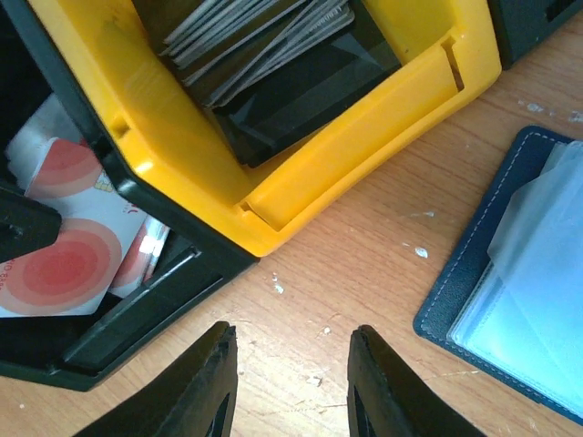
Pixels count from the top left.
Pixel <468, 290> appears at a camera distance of sixteen centimetres.
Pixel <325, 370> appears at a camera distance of eighteen centimetres.
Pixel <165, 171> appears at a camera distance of twelve centimetres.
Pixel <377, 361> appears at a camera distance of seven centimetres.
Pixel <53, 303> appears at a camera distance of seventeen centimetres.
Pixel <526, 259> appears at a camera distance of fourteen centimetres.
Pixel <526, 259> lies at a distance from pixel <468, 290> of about three centimetres.
